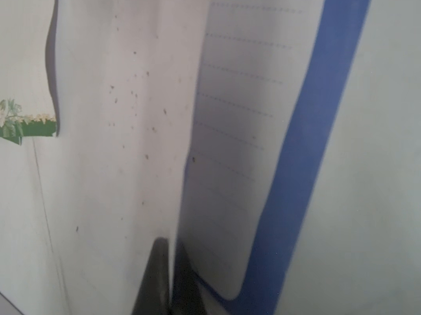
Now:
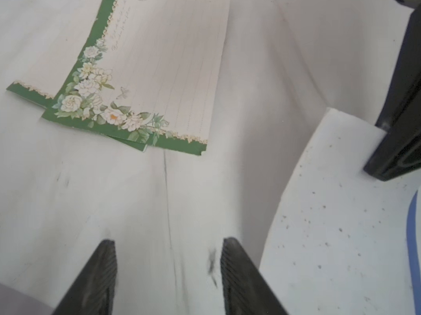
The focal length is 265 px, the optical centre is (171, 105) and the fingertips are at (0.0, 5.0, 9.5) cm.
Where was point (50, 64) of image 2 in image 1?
out of view
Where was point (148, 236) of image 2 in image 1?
[36, 236]
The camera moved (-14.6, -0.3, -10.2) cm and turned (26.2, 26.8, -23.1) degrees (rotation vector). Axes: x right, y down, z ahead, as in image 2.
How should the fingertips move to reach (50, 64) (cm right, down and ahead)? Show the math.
In image 1: out of view, so can't triangulate
Estimated depth ≈ 23.2 cm
Right of the camera ≈ -10.5 cm
Down from the camera ≈ -3.3 cm
Offset = (right, down, depth) − fingertips = (-10.5, -3.3, 23.2) − (0.0, 5.0, 9.5) = (-10.5, -8.3, 13.7) cm
Between the fingers? no
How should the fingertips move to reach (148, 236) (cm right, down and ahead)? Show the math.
In image 1: (36, 236)
Lens distortion: small
Corrected for the turn = (36, 236) rotated by (-26.2, -26.8, 23.1) degrees = (-573, 452)
Parallax in x = -573 − 148 = -721 px
Pixels from centre = -573 − 171 = -744 px
Depth = (focal length × move right − pixels from centre × move ahead) ÷ parallax = (265 × (-14.6) − (-744) × (-10.2)) ÷ (-721) = (-3869 − 7588.8) ÷ (-721) = -11457.8 ÷ (-721) = 15.9 cm
Right of the camera ≈ -1.4 cm
Down from the camera ≈ 7.4 cm
Offset = (right, down, depth) − fingertips = (-1.4, 7.4, 15.9) − (0.0, 5.0, 9.5) = (-1.4, 2.4, 6.4) cm
Between the fingers? no
